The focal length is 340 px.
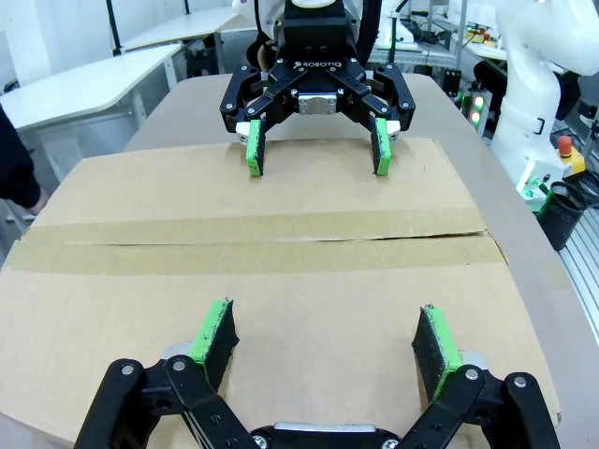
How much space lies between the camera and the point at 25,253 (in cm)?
19.3

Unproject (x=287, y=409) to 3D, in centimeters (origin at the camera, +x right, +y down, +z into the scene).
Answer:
(-0.5, 7.2, 12.3)

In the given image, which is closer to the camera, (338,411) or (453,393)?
(453,393)

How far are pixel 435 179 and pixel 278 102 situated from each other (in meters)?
0.133

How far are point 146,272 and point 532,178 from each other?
65.2 centimetres

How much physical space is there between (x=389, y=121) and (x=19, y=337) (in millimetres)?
291

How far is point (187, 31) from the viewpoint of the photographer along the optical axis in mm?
1429

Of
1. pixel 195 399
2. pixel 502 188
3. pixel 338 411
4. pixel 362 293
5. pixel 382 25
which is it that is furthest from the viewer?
pixel 382 25

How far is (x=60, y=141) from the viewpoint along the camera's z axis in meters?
1.414

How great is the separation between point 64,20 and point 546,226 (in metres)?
2.015

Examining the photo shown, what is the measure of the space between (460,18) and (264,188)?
176.8cm

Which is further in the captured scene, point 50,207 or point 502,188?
point 502,188

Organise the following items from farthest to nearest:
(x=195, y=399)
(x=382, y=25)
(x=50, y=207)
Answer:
(x=382, y=25) → (x=50, y=207) → (x=195, y=399)

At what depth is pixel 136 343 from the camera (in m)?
0.146

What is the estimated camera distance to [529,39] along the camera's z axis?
1.368 feet

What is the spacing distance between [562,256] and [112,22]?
72.70 inches

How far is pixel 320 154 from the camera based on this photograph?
265mm

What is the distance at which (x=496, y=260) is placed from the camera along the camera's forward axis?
177mm

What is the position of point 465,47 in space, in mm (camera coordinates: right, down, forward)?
(788, -867, 1321)

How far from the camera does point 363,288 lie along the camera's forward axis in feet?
0.561

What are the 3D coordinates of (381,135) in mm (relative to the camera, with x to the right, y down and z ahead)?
(58, -68, 233)

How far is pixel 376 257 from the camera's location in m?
0.186

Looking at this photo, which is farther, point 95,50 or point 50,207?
point 95,50
